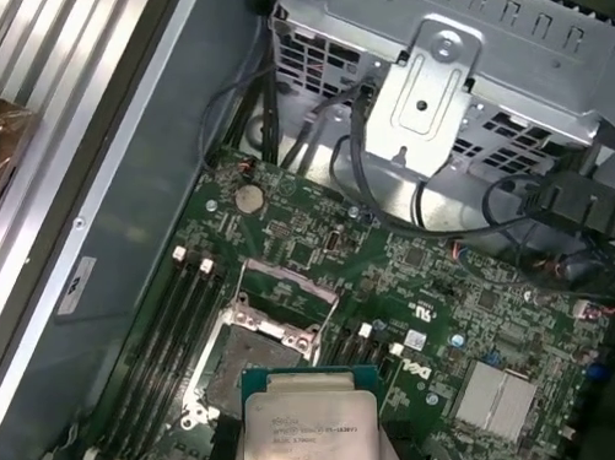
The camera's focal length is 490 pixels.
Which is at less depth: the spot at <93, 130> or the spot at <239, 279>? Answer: The spot at <93, 130>
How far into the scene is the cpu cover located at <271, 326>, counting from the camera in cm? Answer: 33.0 cm
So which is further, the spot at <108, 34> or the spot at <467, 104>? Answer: The spot at <108, 34>
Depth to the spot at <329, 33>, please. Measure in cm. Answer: 28.0 cm
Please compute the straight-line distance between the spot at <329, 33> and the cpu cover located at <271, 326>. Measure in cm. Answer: 18.8 cm
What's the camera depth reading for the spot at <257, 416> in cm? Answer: 15.2 cm
